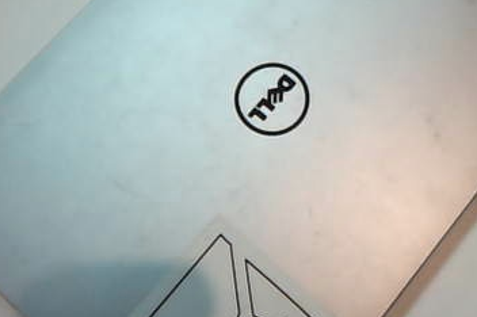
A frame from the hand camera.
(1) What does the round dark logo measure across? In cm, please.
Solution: 4 cm
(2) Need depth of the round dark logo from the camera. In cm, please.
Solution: 33 cm
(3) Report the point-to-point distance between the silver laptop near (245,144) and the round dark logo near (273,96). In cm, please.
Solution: 3 cm
